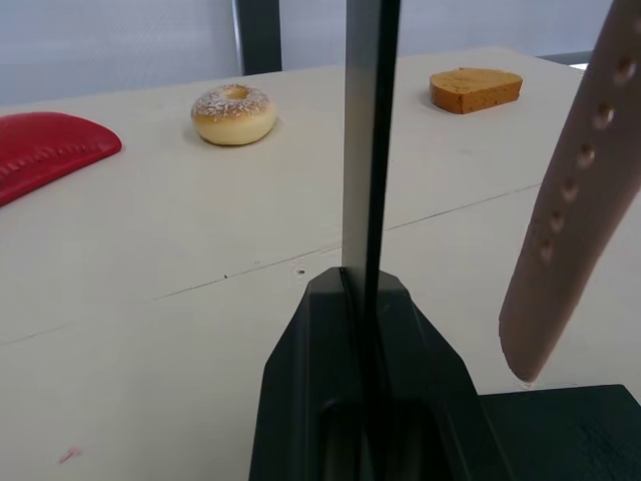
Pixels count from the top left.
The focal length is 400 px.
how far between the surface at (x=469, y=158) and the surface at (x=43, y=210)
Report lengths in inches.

13.8 in

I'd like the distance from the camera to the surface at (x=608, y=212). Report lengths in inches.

2.5 in

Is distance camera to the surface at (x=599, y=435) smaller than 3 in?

no

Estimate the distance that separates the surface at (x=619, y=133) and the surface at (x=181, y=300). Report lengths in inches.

7.9 in

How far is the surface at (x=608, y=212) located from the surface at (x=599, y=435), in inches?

4.2 in

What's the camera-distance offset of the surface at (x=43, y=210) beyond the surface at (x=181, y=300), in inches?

3.1 in

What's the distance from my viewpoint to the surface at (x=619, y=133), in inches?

2.3 in

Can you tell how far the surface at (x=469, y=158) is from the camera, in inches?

13.9 in

